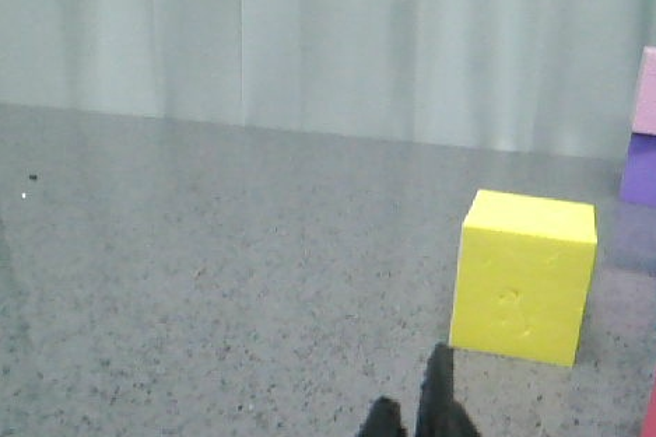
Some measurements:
Prompt: To move the yellow cube seen at (522, 276) farther from the middle of the picture, which way would it have to go, right or left?
Response: right

Prompt: Left or right: which direction should I push the yellow cube seen at (522, 276) to close its gap with the photo's centre line?
Response: left

